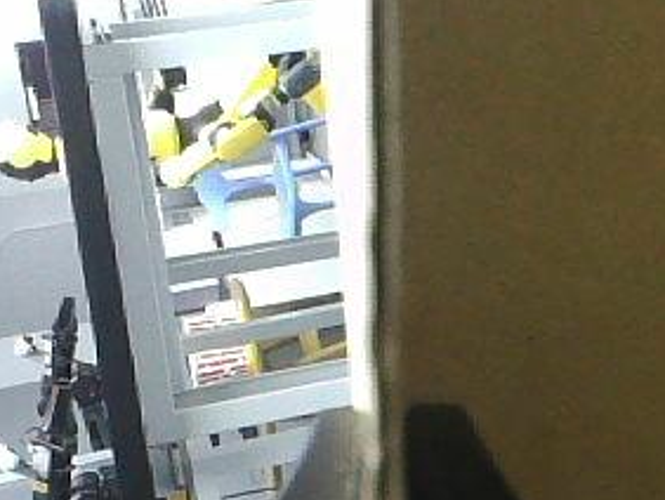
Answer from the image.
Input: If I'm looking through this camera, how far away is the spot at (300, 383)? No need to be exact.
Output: 203 cm.
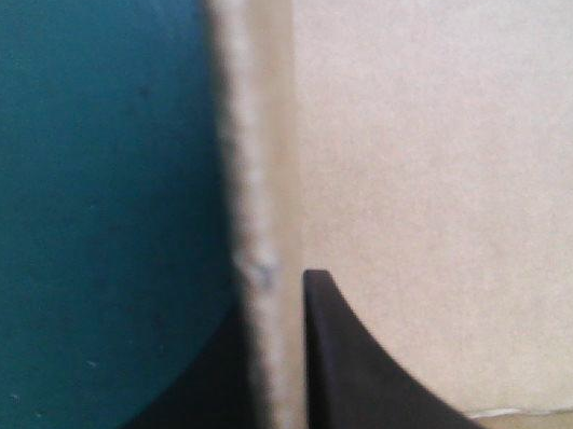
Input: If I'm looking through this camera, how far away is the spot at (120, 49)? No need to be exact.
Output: 15 cm.
